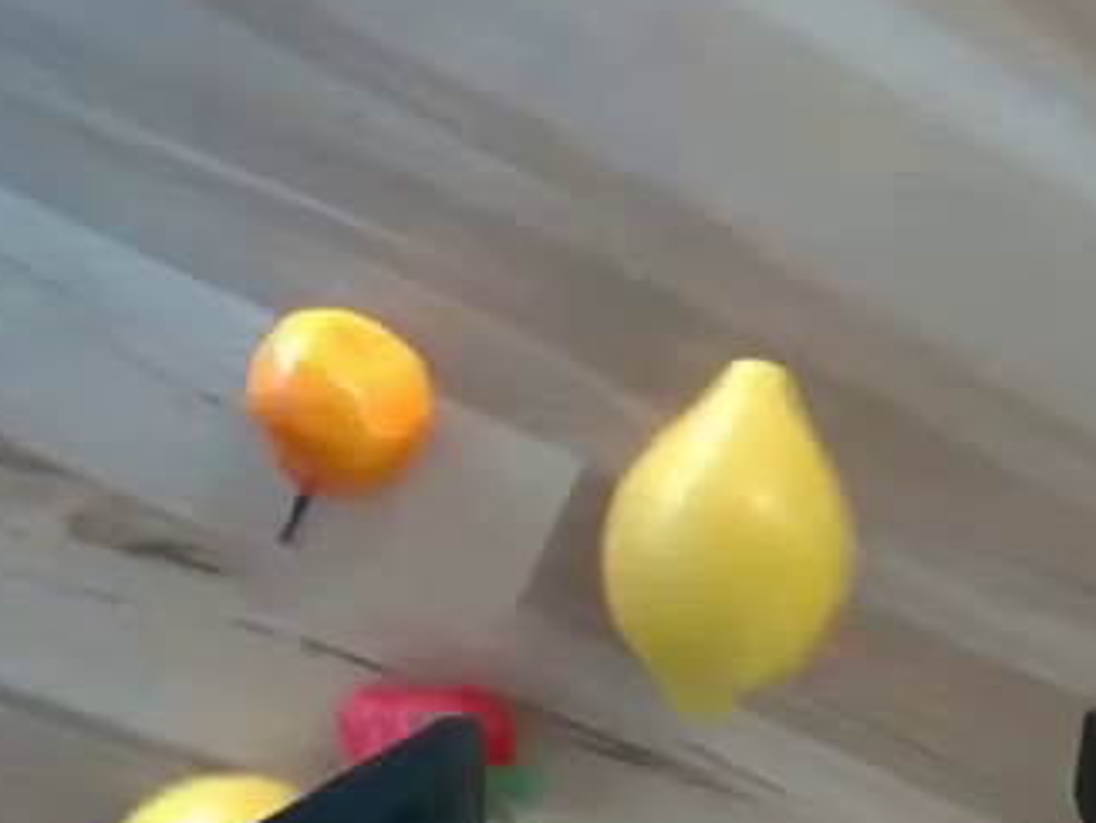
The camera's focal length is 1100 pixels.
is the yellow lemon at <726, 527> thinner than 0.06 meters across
Yes
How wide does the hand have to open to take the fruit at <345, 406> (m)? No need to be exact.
0.03 meters
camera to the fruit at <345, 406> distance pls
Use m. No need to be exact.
0.18 meters
